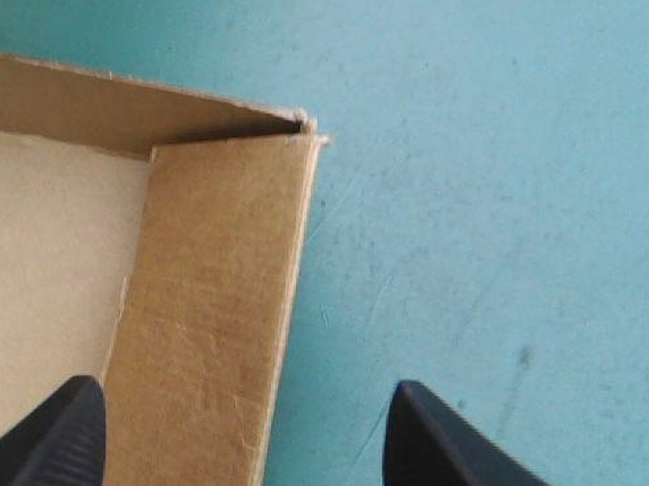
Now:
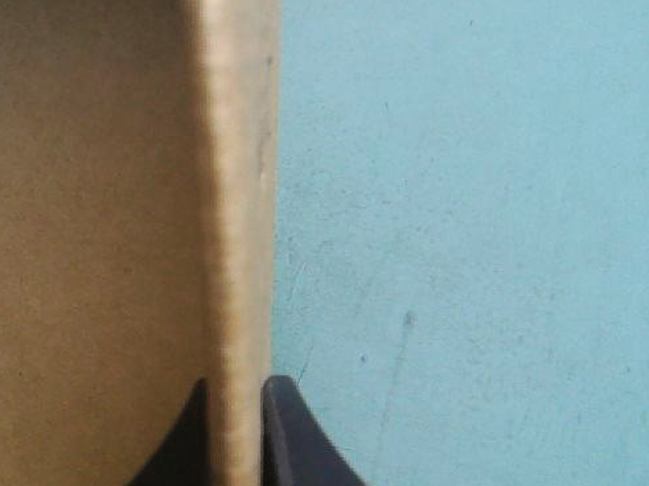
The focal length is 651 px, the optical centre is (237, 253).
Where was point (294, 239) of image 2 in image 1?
[377, 243]
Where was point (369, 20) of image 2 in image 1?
out of view
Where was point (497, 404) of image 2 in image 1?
[632, 472]
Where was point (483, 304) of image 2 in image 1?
[626, 340]
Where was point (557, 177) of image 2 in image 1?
out of view
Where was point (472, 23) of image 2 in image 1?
out of view
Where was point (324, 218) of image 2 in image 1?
[419, 216]
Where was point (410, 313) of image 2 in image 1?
[525, 350]
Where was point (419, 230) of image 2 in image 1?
[548, 236]
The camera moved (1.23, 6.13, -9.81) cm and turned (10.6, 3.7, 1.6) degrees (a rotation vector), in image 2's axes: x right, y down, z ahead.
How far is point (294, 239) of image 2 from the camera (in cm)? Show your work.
In image 1: (377, 243)
Lens distortion: small
Without the rotation = (377, 243) rotated by (-10.6, -3.7, -1.6) degrees = (336, 361)
Disparity in y = 361 − 239 = 122 px
Pixels from centre = 361 − 253 = 108 px
Depth = (focal length × move down − pixels from centre × move ahead) ÷ disparity = (651 × 6.13 − 108 × (-9.81)) ÷ 122 = (3990.63 − (-1059.48)) ÷ 122 = 5050.11 ÷ 122 = 41.4 cm
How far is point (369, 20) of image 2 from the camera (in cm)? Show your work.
In image 1: out of view, so can't triangulate
Estimated depth ≈ 45.5 cm
